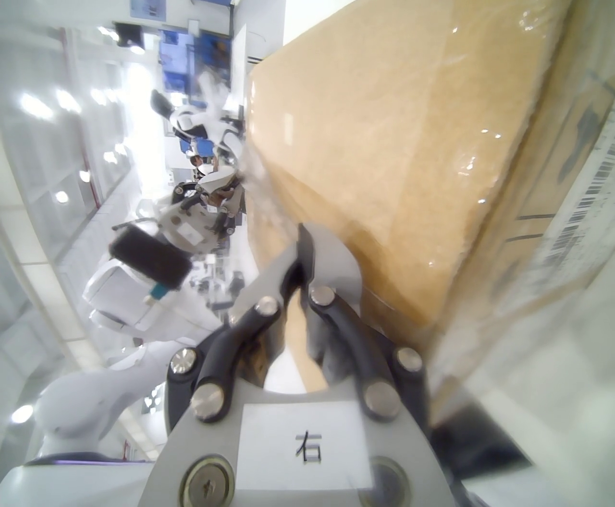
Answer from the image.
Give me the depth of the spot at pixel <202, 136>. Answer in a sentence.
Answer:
From the viewpoint of this photo, the spot at pixel <202, 136> is 222.8 centimeters away.
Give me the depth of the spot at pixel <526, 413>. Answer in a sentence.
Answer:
From the viewpoint of this photo, the spot at pixel <526, 413> is 16.9 centimeters away.
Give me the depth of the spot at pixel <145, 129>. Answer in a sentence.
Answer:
From the viewpoint of this photo, the spot at pixel <145, 129> is 504.9 centimeters away.
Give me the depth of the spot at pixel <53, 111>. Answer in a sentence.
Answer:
From the viewpoint of this photo, the spot at pixel <53, 111> is 382.9 centimeters away.
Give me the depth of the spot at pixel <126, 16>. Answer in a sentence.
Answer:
From the viewpoint of this photo, the spot at pixel <126, 16> is 407.5 centimeters away.
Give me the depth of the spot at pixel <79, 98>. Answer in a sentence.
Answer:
From the viewpoint of this photo, the spot at pixel <79, 98> is 439.0 centimeters away.
